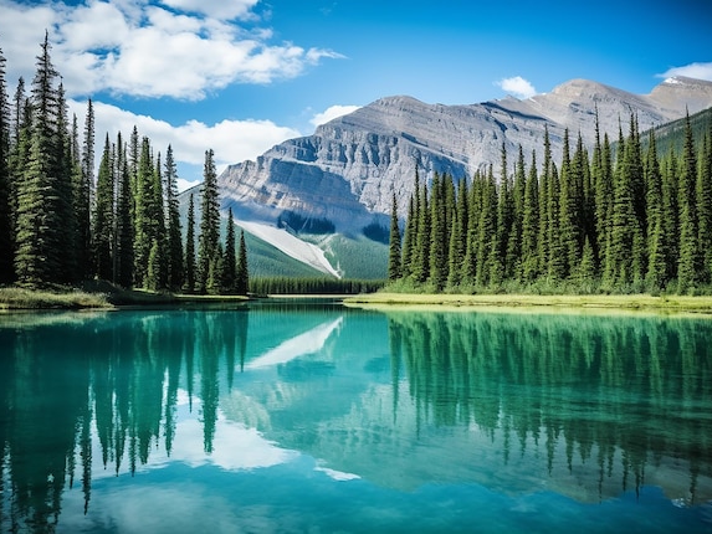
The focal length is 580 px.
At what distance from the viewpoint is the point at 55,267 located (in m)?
55.4

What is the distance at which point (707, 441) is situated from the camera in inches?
486

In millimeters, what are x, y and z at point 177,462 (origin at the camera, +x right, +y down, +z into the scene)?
(-3487, 3815, 11355)

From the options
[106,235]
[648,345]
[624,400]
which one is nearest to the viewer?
[624,400]

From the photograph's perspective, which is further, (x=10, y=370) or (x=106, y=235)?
(x=106, y=235)

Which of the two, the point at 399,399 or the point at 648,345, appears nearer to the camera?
the point at 399,399

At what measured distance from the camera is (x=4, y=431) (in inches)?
504

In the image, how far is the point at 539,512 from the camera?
8.89 meters

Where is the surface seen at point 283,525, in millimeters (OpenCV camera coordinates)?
(-1037, 3727, 8387)

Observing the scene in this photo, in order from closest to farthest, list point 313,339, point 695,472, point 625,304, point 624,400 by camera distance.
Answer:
point 695,472
point 624,400
point 313,339
point 625,304

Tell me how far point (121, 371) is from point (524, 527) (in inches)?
687

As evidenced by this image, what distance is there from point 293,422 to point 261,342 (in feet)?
68.2

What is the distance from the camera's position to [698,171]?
3074 inches

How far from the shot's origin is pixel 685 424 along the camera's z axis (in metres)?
13.9

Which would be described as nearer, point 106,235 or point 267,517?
point 267,517

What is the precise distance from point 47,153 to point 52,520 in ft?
186

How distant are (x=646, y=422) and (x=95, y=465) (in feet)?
40.3

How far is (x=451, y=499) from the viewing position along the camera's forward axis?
942 cm

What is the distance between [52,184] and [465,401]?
175ft

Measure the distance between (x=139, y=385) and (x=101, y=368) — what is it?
4080mm

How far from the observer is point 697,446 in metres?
12.0

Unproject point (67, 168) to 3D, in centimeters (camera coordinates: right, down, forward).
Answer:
(-3157, -1081, 6377)

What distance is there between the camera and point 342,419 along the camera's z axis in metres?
15.1
